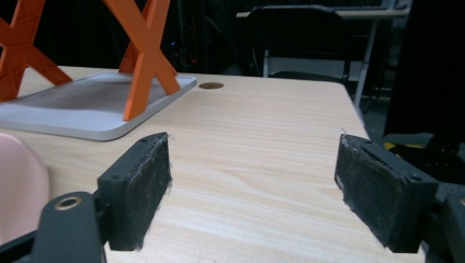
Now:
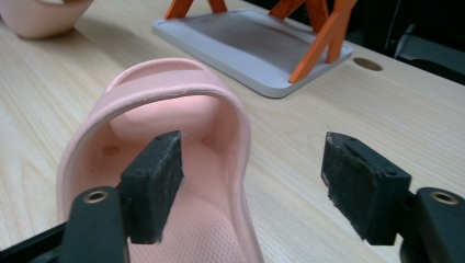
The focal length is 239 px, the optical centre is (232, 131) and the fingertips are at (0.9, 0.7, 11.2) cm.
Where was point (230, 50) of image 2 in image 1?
[65, 113]
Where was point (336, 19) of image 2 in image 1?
[143, 58]
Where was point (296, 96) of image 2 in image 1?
[138, 131]
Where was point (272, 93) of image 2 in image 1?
[109, 136]
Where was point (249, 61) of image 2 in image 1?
[84, 116]
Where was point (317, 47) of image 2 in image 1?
[137, 84]
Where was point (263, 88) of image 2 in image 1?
[98, 134]
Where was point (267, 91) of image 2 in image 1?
[103, 136]
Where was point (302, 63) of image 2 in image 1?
[129, 101]
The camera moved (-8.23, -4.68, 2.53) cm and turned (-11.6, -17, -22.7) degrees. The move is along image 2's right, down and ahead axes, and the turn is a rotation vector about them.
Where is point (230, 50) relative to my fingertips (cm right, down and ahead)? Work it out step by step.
In image 1: (65, 113)
Lens distortion: small
Corrected for the turn = (65, 113) rotated by (11.6, 17, 22.7) degrees = (173, 24)
Shift in x = 173 - 230 = -57 px
Pixels from centre = 173 - 232 = -59 px
Depth = (focal length * move right - pixels from centre * move ahead) / shift = (239 * (-8.23) - (-59) * 2.53) / (-57) = (-1966.97 - (-149.27)) / (-57) = -1817.7 / (-57) = 31.9 cm
Right of the camera = (x - centre x) * depth / focal length = (230 - 232) * 31.9 / 239 = -0.3 cm
Down from the camera = (y - centre y) * depth / focal length = (50 - 131) * 31.9 / 239 = -10.8 cm
From the fingertips = (right, down, depth) - fingertips = (-0.3, -10.8, 31.9) - (0.9, 0.7, 11.2) = (-1.2, -11.5, 20.7) cm
If I closed now, would that point be between the fingertips? no
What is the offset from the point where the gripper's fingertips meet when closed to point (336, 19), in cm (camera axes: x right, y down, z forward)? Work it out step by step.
In image 1: (143, 58)
Lens distortion: small
Corrected for the turn = (143, 58) rotated by (11.6, 17, 22.7) degrees = (257, -10)
Shift in x = 257 - 336 = -79 px
Pixels from centre = 257 - 232 = 25 px
Depth = (focal length * move right - pixels from centre * move ahead) / shift = (239 * (-8.23) - 25 * 2.53) / (-79) = (-1966.97 - 63.25) / (-79) = -2030.22 / (-79) = 25.7 cm
Right of the camera ≈ 11.3 cm
Down from the camera ≈ -12.2 cm
From the fingertips = (right, down, depth) - fingertips = (11.3, -12.2, 25.7) - (0.9, 0.7, 11.2) = (10.4, -12.9, 14.5) cm
If I closed now, would that point be between the fingertips? no
